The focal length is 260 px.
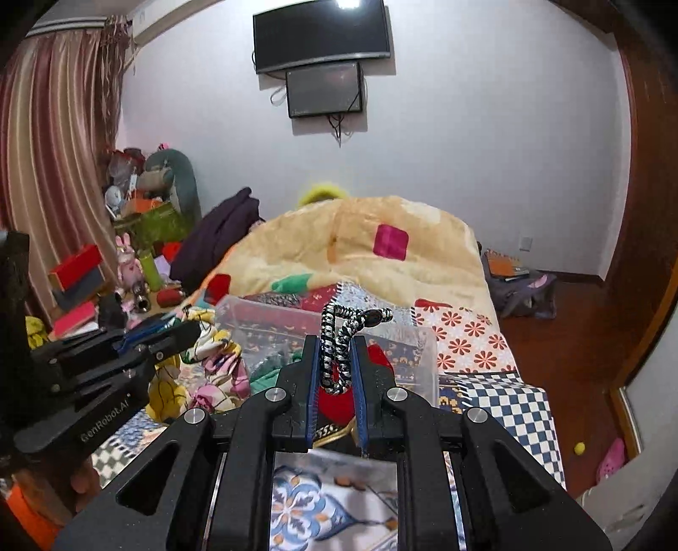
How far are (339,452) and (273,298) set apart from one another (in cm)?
34.8

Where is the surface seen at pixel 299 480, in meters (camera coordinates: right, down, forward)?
(-0.029, 0.184, 0.189)

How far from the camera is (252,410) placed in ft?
0.23

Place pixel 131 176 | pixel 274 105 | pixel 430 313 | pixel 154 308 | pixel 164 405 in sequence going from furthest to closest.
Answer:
1. pixel 131 176
2. pixel 274 105
3. pixel 154 308
4. pixel 430 313
5. pixel 164 405

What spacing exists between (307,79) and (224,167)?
0.77 meters

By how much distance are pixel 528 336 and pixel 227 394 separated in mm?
1362

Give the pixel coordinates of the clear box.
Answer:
[424,360]

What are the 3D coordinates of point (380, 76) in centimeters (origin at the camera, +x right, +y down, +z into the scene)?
(25.9, -106.6, 103.6)

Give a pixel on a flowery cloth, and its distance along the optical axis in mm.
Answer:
[212,365], 145 mm

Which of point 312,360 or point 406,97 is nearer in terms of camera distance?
point 312,360

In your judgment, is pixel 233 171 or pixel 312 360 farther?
pixel 233 171

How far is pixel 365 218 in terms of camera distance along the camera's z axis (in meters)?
0.67

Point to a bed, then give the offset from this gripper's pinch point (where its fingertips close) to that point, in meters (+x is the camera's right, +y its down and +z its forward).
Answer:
(487, 352), offset (0.264, 0.084, 0.245)

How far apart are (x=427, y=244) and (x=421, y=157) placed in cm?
85.5

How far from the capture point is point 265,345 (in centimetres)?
35.0

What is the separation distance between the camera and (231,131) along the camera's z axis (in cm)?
134.1

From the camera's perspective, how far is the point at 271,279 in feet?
2.03

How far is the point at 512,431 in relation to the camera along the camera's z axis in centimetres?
20.7

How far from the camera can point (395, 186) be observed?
1.35 meters

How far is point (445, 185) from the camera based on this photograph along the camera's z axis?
128.5 cm
